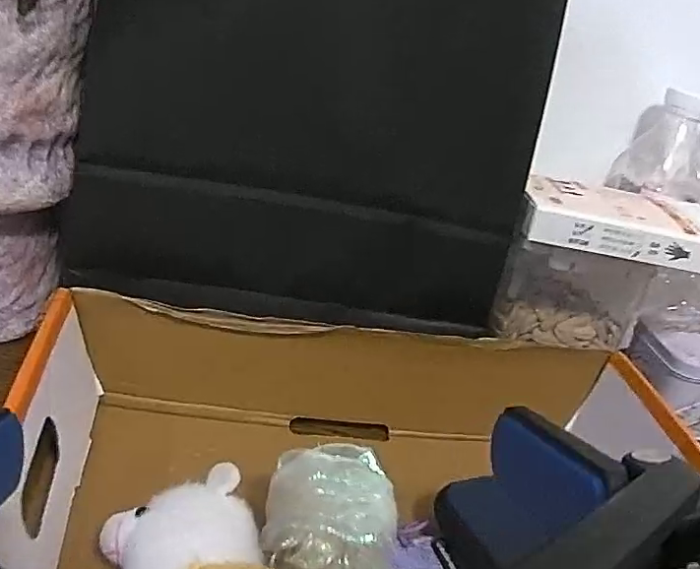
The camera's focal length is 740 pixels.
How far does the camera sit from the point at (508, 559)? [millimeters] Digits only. 306
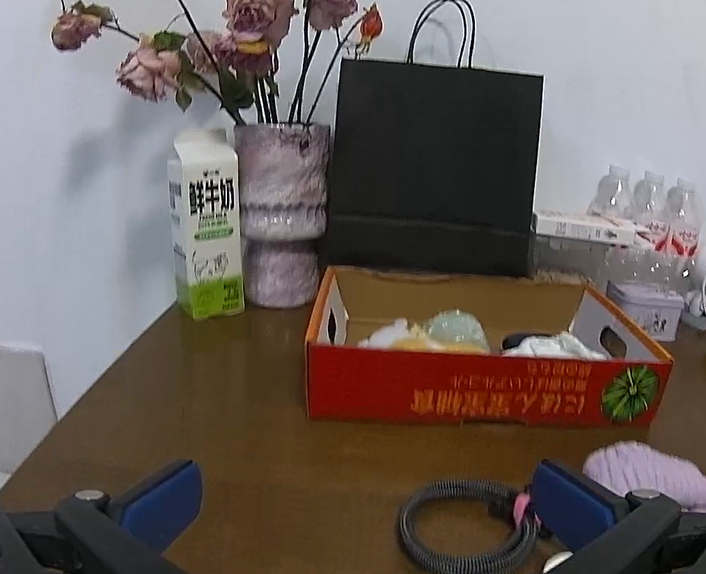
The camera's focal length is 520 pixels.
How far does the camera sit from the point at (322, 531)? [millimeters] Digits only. 306
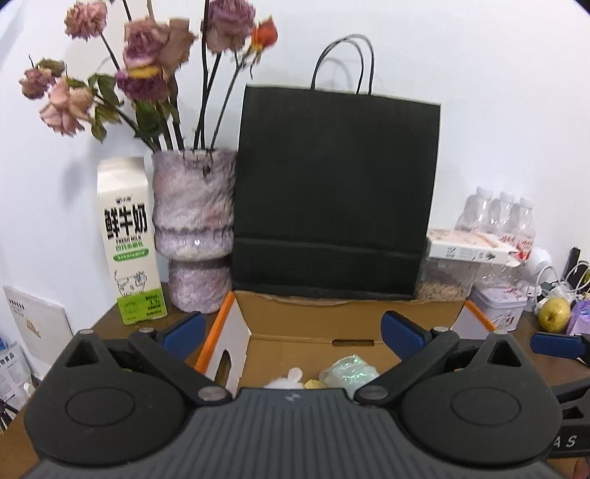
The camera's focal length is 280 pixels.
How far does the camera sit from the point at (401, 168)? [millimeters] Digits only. 314
